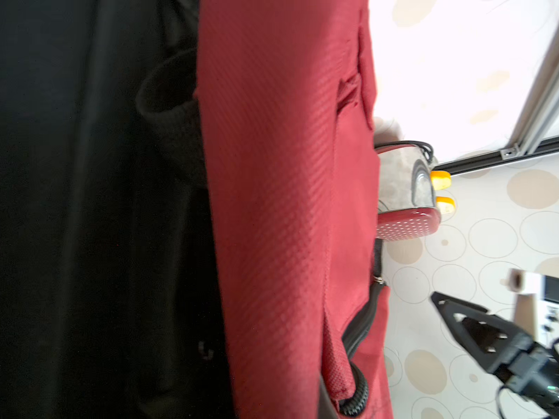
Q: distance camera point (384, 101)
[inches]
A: Point (384, 101) sits about 19.0 inches away.
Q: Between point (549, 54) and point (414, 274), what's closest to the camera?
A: Going with point (549, 54).
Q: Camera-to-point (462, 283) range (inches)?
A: Somewhere near 26.1 inches.
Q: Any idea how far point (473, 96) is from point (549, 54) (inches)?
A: 4.1 inches or so.
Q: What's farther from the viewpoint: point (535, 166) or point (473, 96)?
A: Point (535, 166) lies farther out.
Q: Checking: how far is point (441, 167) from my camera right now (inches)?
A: Roughly 28.7 inches from the viewpoint.
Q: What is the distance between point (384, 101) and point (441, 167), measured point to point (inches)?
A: I'd say 15.4 inches.
